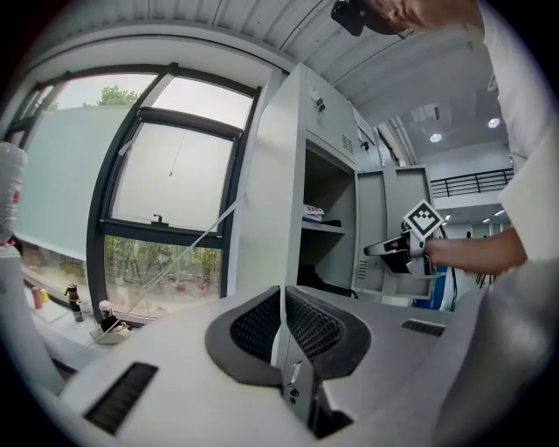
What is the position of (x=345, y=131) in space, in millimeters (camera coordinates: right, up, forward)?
(249, 352, 417)

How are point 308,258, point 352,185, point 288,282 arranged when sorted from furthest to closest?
point 308,258
point 352,185
point 288,282

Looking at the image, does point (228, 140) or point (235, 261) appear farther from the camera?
point (228, 140)

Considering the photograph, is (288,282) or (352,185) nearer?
(288,282)

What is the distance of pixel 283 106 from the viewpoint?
0.391 m

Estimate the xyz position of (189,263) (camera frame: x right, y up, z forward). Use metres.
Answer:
(-0.598, -0.267, 0.752)

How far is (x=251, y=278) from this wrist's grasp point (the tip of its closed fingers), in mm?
343

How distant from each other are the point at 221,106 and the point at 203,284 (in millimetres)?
1428

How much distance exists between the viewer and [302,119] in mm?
303

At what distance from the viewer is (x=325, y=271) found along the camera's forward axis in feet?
1.652

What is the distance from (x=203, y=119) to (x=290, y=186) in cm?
102.7

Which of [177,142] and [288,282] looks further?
[177,142]

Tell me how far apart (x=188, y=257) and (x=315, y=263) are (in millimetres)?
783

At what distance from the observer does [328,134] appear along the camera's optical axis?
0.356 meters

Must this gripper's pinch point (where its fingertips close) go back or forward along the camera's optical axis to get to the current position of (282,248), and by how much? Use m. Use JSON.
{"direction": "forward", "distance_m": 0.163}

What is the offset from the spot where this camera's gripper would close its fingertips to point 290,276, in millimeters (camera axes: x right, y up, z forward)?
(12, -55, 145)

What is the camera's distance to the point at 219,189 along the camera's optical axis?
2.794 ft

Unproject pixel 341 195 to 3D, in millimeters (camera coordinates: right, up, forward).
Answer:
(237, 106, 486)

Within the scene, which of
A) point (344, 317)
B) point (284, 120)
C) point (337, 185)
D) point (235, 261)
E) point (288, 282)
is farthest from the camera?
point (235, 261)

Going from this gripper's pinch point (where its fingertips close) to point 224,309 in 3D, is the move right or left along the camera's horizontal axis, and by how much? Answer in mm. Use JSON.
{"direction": "left", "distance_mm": 42}

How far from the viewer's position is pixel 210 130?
0.799 m

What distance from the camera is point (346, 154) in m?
0.397

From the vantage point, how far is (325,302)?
0.072 metres

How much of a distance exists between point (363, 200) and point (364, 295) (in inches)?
13.25

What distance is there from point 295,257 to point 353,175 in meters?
0.389

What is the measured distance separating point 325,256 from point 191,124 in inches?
47.36

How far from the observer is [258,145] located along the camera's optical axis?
1.928ft
